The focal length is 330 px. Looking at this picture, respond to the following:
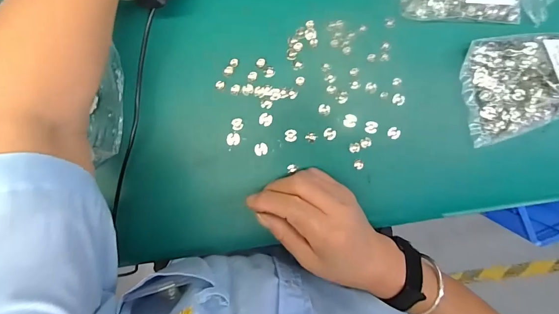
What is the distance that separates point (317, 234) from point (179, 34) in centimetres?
22.8

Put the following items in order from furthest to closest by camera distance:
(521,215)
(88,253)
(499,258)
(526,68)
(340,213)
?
(499,258) → (521,215) → (526,68) → (340,213) → (88,253)

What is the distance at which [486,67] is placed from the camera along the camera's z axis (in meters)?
0.300

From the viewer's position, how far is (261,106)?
1.052 ft

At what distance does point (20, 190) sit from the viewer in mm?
196

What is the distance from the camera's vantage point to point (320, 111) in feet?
1.046

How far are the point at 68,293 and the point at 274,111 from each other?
0.207 m

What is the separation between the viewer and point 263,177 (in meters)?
0.328

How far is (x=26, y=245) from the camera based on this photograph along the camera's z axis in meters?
0.184

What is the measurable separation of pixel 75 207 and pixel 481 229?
1409 mm

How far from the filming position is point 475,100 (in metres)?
0.307

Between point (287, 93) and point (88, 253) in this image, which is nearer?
point (88, 253)

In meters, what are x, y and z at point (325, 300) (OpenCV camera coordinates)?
(0.041, 0.126, 0.302)

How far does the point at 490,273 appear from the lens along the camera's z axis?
43.44 inches

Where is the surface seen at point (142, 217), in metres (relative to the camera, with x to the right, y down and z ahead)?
(-0.130, 0.057, 0.329)

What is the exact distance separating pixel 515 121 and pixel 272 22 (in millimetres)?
259

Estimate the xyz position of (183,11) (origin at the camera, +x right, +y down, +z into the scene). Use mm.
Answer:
(-92, -141, 317)

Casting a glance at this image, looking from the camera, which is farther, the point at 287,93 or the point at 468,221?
the point at 468,221

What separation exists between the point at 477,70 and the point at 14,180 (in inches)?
14.43

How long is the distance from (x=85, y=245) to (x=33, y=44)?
0.134 meters

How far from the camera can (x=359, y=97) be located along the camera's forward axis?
31.6 centimetres

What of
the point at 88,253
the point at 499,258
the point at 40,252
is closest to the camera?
the point at 40,252

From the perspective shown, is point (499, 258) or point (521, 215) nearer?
point (521, 215)
